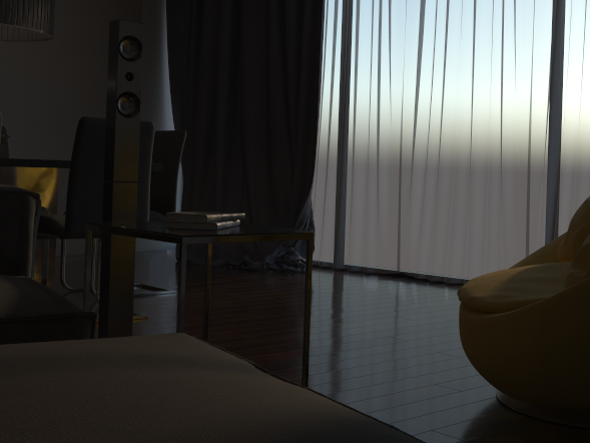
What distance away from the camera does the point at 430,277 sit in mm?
6070

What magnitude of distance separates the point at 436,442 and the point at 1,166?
326cm

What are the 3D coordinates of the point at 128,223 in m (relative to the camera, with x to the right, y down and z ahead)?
(-0.53, 0.00, 3.02)

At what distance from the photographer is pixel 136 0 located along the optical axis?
7.84 m

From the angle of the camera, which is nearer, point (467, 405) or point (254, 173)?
point (467, 405)

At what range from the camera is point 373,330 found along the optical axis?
167 inches

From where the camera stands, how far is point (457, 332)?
4198 millimetres

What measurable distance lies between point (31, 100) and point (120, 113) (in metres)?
4.27

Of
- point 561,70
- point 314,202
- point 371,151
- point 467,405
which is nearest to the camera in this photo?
point 467,405

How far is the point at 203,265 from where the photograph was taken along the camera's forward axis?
697 cm

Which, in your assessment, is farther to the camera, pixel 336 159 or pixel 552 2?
pixel 336 159

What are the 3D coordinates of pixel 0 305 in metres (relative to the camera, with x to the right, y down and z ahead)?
(-0.70, 0.20, 2.33)

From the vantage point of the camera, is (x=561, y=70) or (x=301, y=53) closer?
(x=561, y=70)

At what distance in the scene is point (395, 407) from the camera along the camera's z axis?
9.43ft

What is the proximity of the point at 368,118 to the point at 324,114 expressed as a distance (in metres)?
0.44

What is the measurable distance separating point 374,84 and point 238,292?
1924 mm

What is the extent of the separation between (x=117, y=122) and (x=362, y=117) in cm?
345

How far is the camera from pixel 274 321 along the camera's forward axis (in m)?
4.50

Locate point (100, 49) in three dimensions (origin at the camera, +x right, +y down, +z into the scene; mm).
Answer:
(-1576, -1429, 7663)

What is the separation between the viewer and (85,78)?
760 cm

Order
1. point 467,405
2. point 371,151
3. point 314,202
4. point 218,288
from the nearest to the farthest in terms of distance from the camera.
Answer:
point 467,405
point 218,288
point 371,151
point 314,202

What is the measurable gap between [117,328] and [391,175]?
11.0 ft

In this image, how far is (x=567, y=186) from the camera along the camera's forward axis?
5284mm
